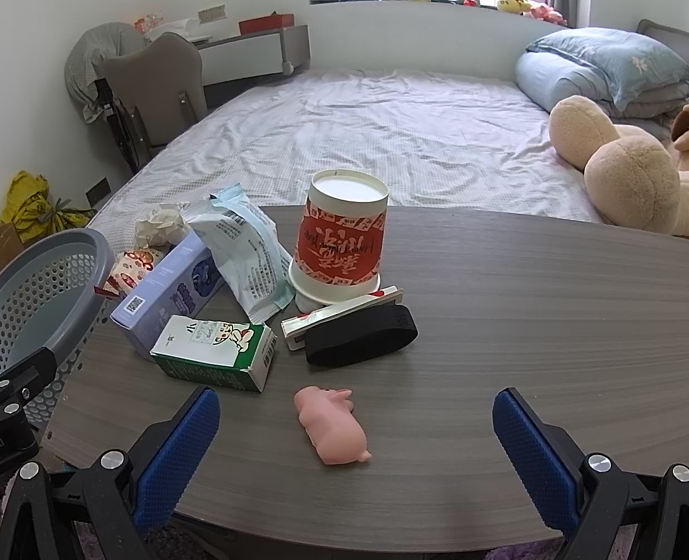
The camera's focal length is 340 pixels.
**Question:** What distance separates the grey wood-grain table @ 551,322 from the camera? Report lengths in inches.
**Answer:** 9.1

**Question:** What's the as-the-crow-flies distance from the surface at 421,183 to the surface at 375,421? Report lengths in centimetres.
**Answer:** 47.8

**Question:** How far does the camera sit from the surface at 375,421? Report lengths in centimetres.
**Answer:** 19.1

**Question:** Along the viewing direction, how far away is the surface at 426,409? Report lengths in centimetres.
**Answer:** 19.4

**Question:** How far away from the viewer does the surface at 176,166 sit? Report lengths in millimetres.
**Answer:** 732

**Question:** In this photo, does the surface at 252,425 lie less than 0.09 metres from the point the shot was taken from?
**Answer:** Nope.

